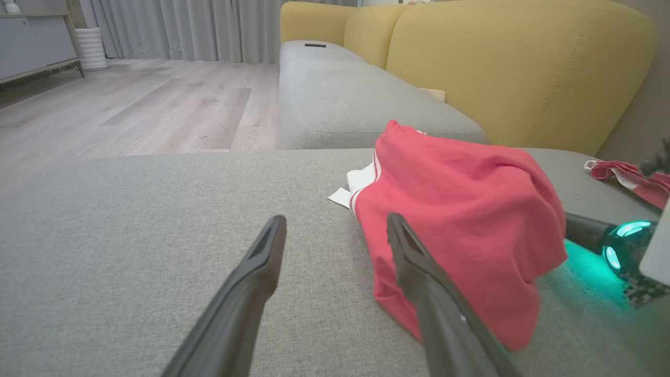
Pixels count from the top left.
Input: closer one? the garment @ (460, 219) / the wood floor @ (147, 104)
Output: garment
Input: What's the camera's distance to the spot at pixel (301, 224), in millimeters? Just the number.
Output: 257
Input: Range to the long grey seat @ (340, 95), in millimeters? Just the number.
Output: 767
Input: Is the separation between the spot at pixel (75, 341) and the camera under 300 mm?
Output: Yes
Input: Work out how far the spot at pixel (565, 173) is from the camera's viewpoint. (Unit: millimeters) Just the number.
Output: 418
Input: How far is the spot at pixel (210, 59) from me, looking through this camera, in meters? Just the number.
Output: 3.205
